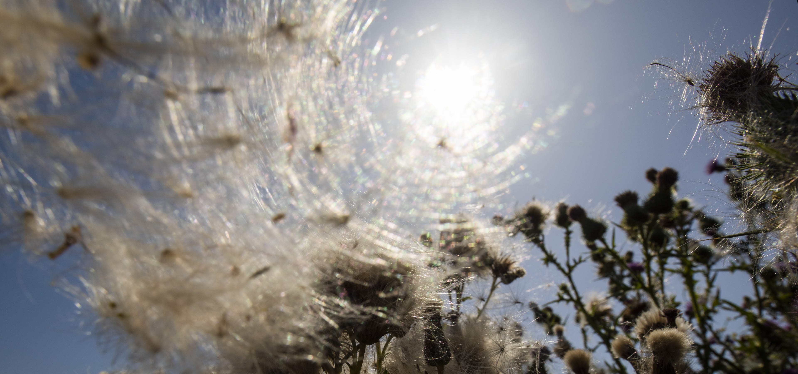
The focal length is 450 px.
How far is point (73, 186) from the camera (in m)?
0.099
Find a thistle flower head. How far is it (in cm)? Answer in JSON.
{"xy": [736, 84], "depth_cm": 15.6}
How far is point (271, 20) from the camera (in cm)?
11.7
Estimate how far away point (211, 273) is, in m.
0.111
